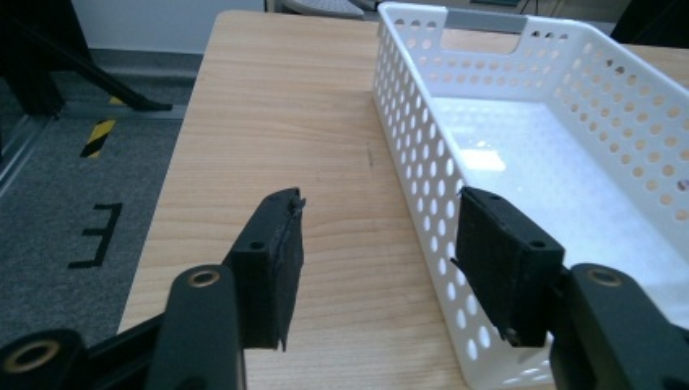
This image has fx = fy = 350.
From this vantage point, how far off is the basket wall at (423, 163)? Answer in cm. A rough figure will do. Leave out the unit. 22
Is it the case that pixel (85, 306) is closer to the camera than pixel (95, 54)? Yes
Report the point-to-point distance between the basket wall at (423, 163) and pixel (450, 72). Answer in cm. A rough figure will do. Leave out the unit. 17
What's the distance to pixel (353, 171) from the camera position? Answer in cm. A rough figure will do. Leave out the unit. 27
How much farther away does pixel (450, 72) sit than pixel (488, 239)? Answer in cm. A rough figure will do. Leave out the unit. 26
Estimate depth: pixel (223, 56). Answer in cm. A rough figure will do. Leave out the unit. 37
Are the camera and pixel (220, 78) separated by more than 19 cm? Yes
